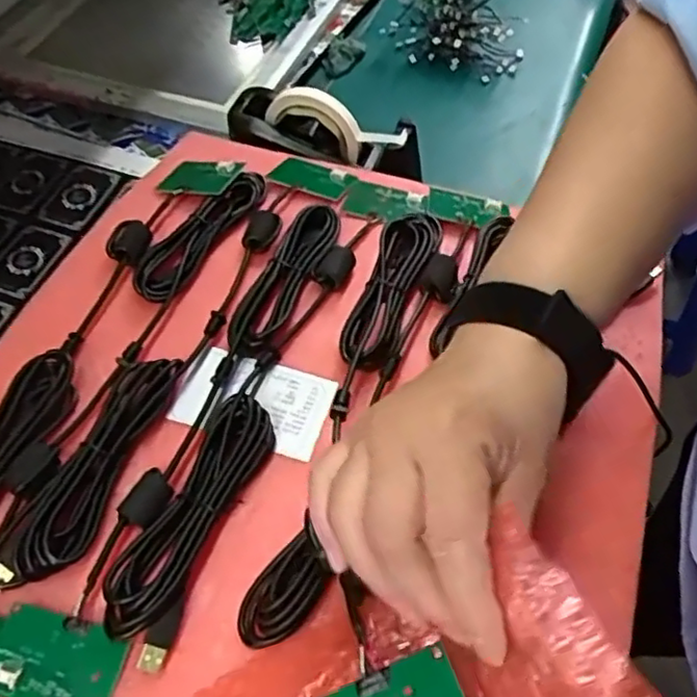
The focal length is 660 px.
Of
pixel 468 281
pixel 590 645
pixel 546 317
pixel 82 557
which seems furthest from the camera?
pixel 468 281

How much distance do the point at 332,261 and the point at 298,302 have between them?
0.127ft

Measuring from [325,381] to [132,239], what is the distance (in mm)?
184

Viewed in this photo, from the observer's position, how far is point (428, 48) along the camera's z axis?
0.833 meters

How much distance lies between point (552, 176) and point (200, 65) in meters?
0.680

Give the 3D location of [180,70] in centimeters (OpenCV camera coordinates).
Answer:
(-22.0, -36.4, 86.3)

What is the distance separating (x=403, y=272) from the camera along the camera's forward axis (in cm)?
48.0

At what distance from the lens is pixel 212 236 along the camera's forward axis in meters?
0.511

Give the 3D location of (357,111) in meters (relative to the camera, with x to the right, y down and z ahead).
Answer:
(0.011, -0.290, 0.808)

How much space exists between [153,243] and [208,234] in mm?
42

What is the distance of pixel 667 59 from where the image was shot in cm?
30.7

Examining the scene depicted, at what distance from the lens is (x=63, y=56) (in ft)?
2.670

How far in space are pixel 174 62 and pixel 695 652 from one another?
0.854 meters

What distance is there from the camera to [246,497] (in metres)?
0.397

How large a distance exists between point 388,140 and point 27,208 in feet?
1.245

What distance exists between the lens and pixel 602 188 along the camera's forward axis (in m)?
0.316

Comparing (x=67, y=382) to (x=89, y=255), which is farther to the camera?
(x=89, y=255)

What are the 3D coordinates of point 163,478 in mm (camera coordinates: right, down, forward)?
(-110, 77, 393)

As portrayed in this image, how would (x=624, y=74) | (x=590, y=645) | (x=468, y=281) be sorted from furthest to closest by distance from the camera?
(x=468, y=281)
(x=624, y=74)
(x=590, y=645)

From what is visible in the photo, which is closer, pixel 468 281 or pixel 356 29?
pixel 468 281

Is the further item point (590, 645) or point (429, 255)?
point (429, 255)

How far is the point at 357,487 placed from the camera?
0.804ft

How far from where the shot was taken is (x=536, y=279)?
1.069ft
